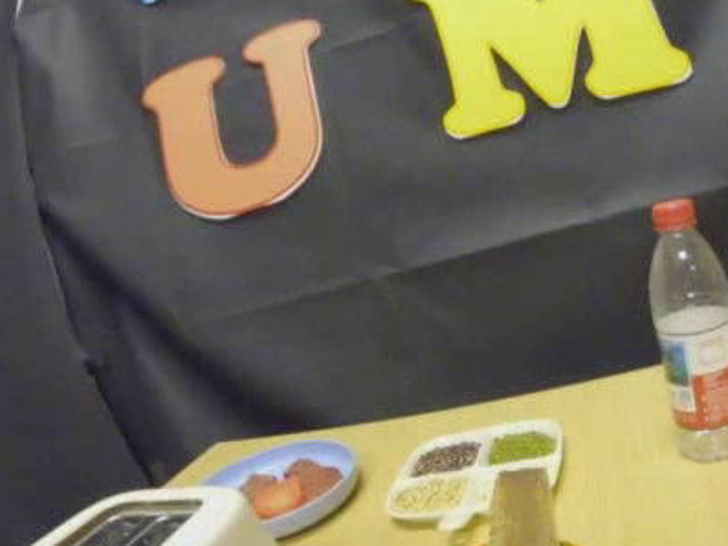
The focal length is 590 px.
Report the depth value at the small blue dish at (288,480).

23.4 inches

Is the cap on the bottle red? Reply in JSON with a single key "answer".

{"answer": "yes"}

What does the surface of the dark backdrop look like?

It is plain black with visible creases and folds.

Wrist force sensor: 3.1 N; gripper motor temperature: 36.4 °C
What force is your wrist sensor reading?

3.1 N

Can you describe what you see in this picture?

A light wooden table in front of a black cloth backdrop with big colorful letters holds a plate of food, a divided tray of small grains or beans, a plastic bottle and a white object in the near corner.

